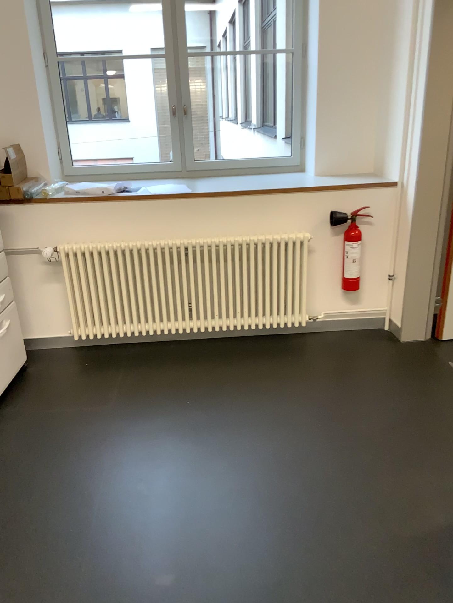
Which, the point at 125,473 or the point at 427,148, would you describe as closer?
the point at 125,473

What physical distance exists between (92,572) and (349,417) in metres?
1.35

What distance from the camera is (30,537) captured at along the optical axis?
5.94 feet

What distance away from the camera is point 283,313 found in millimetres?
3221

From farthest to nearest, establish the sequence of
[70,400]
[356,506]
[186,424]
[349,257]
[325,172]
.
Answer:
[325,172], [349,257], [70,400], [186,424], [356,506]

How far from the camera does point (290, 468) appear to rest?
2.11 meters

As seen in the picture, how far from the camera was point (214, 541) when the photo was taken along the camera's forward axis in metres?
1.76

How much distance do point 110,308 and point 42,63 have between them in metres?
1.72

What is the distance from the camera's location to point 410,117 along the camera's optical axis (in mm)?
2791

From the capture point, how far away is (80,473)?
212 centimetres

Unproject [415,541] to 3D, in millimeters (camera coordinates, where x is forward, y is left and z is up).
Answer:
(1737, -659, -859)

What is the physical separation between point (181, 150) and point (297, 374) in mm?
1824

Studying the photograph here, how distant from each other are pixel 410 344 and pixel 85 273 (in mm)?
2051

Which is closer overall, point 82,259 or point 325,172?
point 82,259

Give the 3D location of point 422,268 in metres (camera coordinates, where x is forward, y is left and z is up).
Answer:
(2.97, -1.17, 0.16)

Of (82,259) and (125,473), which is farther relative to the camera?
(82,259)

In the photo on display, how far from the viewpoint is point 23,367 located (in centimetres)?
303

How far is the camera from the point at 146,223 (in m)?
3.03

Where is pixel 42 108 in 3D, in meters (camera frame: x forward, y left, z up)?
(3.33, 1.22, 1.25)

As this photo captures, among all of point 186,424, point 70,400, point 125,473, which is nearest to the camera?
point 125,473

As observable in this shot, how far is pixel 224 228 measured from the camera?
3.06 m

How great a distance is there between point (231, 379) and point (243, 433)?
50 centimetres

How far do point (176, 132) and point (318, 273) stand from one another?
1.44m
